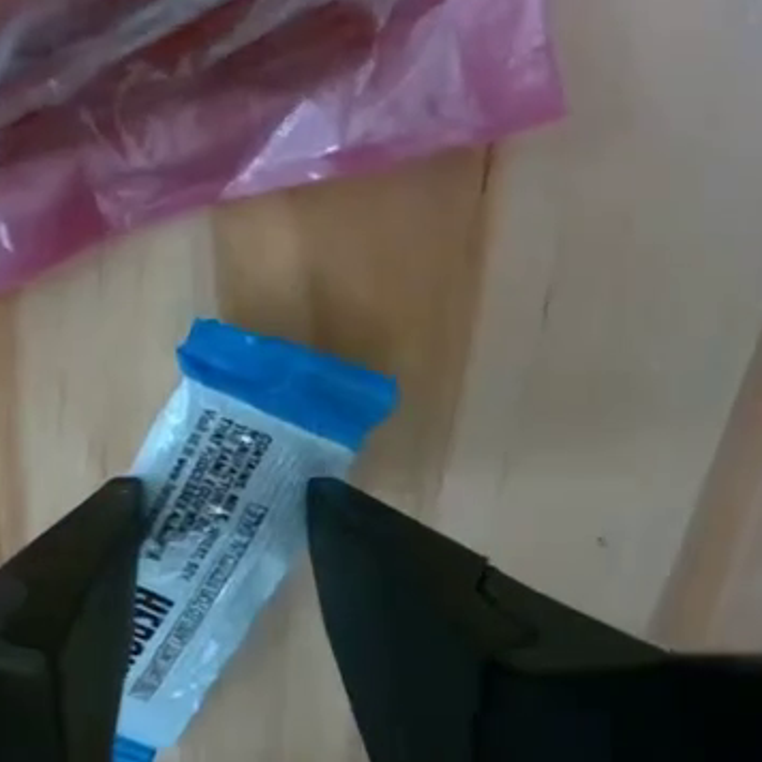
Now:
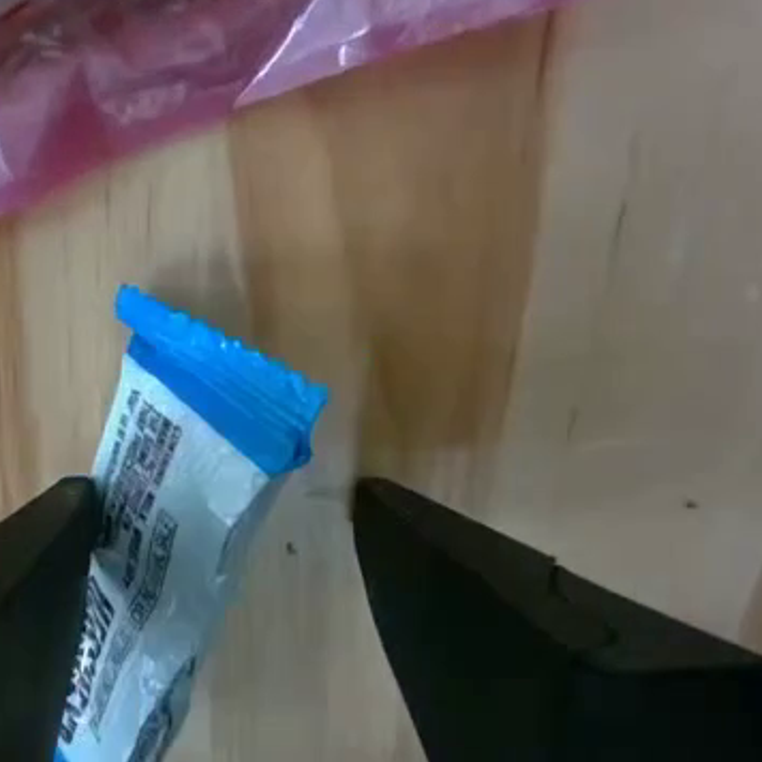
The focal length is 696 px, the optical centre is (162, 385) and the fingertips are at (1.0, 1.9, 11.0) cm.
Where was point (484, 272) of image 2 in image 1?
[433, 341]
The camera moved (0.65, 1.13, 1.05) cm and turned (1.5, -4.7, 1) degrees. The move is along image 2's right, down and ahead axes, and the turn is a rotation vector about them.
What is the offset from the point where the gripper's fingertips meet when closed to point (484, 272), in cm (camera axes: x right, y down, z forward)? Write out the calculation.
In image 1: (433, 341)
Lens distortion: small
Corrected for the turn = (433, 341) rotated by (-1.5, 4.7, -1) degrees = (500, 353)
Shift in y = 353 − 272 = 81 px
Pixels from centre = 353 − 385 = -32 px
Depth = (focal length × move down − pixels from centre × move ahead) ÷ shift = (696 × 1.13 − (-32) × 1.05) ÷ 81 = (786.48 − (-33.6)) ÷ 81 = 820.08 ÷ 81 = 10.1 cm
Right of the camera = (x − centre x) × depth ÷ focal length = (484 − 162) × 10.1 ÷ 696 = 4.7 cm
Down from the camera = (y − centre y) × depth ÷ focal length = (272 − 385) × 10.1 ÷ 696 = -1.6 cm
Offset = (right, down, depth) − fingertips = (4.7, -1.6, 10.1) − (1.0, 1.9, 11.0) = (3.7, -3.5, -0.9) cm
Would the fingertips close on that exact spot? no
